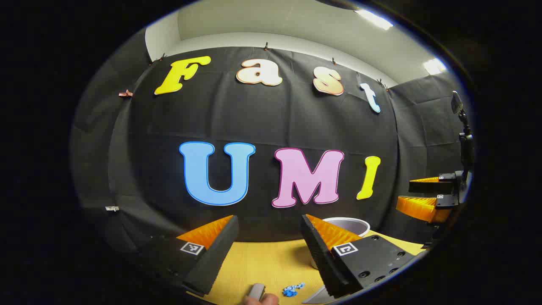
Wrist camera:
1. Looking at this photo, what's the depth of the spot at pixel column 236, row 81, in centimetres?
about 47.7 centimetres
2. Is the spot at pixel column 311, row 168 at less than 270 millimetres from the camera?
no
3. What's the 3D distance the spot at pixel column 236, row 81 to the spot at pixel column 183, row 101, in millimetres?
about 243 millimetres
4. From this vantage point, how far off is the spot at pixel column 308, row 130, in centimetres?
about 52.5 centimetres
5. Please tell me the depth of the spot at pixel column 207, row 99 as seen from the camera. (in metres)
about 0.454 metres
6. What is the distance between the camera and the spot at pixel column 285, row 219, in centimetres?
about 53.2 centimetres
